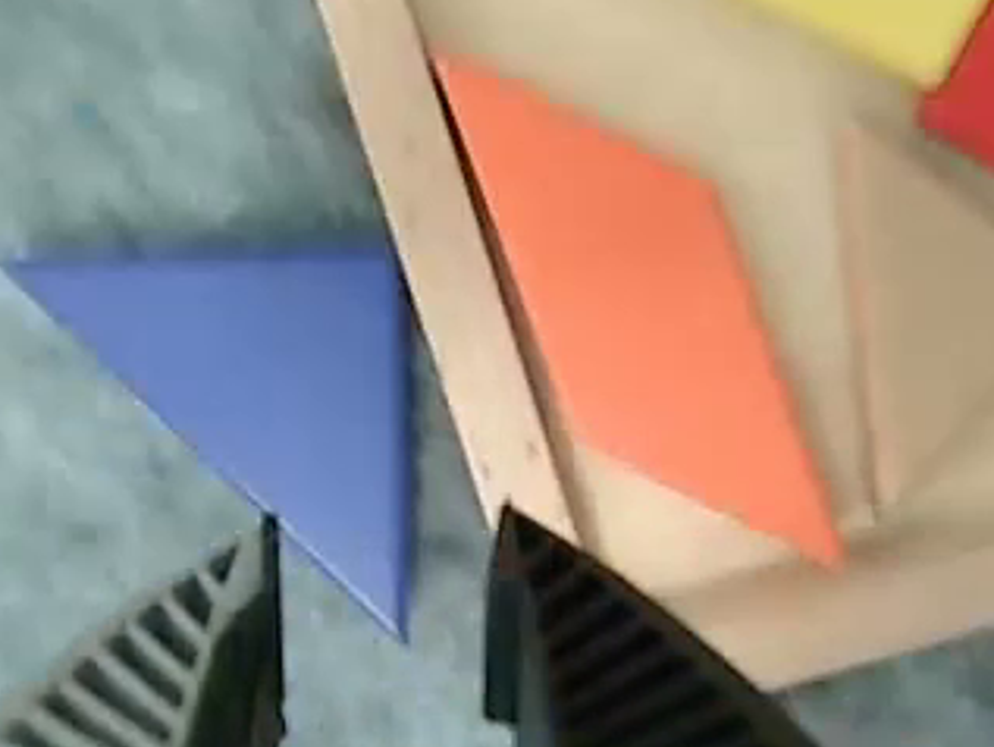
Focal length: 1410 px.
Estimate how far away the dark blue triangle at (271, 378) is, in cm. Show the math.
True span ≈ 3.6 cm
Endpoints: (199, 457), (393, 247)
Span in pixels = √((393 - 199)² + (457 - 247)²) = 286 px
Distance from the camera = focal length · true span / span in pixels = 1410 · 3.6 / 286 = 17.7 cm
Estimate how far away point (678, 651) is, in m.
0.103
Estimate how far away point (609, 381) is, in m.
0.170
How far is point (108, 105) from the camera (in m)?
0.172
